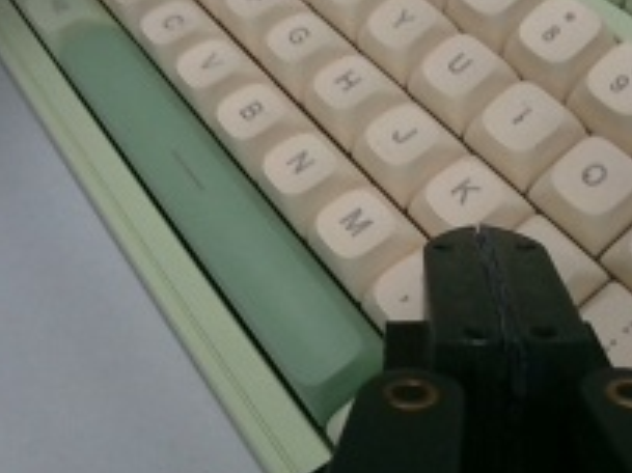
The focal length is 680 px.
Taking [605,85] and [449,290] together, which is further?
[605,85]

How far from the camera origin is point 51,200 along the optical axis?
192mm

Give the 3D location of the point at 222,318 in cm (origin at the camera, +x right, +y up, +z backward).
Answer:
(-1.7, -1.6, -13.2)

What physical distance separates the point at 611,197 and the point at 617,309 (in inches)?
0.82

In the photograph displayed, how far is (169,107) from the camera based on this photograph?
0.514 feet

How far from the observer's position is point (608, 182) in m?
0.115

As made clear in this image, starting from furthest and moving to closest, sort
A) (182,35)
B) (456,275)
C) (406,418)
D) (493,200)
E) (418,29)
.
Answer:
1. (182,35)
2. (418,29)
3. (493,200)
4. (456,275)
5. (406,418)

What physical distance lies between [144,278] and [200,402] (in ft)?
0.096

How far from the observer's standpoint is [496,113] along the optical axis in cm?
12.9

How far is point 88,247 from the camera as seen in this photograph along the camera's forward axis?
7.09 inches

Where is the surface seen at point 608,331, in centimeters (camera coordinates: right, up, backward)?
(4.7, -1.5, -10.3)

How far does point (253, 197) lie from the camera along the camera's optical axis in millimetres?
141

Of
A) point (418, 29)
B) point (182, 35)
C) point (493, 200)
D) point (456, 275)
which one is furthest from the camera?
point (182, 35)

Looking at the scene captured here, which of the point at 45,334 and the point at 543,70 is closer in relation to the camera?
the point at 543,70

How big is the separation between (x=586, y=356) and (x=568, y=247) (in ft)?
0.164

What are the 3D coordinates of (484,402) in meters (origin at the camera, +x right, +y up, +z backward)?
(0.018, -0.018, -0.070)

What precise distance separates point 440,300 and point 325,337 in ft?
0.143

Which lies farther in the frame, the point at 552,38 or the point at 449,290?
the point at 552,38

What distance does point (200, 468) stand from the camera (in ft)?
0.471

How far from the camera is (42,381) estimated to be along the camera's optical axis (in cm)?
16.5

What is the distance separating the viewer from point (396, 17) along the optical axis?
14.8cm

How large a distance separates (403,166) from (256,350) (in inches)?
1.74

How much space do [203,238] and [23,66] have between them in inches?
3.33
